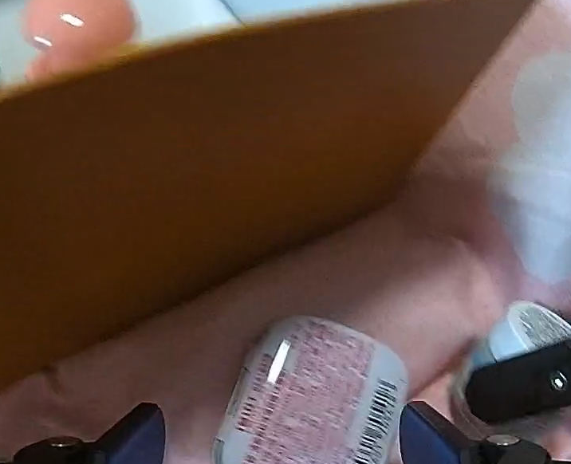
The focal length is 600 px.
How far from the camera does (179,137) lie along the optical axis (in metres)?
0.118

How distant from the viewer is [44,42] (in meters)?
0.113

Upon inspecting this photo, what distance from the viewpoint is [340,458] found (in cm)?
15.2

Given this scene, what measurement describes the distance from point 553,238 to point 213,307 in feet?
0.387

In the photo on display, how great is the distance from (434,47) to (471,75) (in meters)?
0.037

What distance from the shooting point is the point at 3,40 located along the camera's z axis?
235mm

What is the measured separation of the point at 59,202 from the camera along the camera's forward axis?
0.110 meters

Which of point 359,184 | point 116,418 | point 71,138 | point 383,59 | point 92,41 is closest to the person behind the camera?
point 71,138

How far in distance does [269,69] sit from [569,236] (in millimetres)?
129

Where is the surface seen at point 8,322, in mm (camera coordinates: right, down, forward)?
(-69, 22, 135)

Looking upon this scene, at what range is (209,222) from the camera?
158mm

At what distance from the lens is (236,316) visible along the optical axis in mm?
188

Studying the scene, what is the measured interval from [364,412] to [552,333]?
0.063m

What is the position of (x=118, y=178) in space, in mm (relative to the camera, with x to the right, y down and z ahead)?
(-34, -11, 117)

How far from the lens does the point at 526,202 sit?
195 millimetres

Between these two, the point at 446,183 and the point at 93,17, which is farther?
the point at 446,183

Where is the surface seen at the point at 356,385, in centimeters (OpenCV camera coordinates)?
(2.0, 4.3, 16.3)

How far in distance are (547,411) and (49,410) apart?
146 mm

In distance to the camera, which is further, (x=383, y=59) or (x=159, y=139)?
(x=383, y=59)

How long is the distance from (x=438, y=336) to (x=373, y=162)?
0.210ft

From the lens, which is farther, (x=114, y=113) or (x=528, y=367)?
(x=528, y=367)

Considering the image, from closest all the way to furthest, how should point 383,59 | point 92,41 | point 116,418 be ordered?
point 92,41, point 383,59, point 116,418

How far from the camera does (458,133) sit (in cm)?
21.1
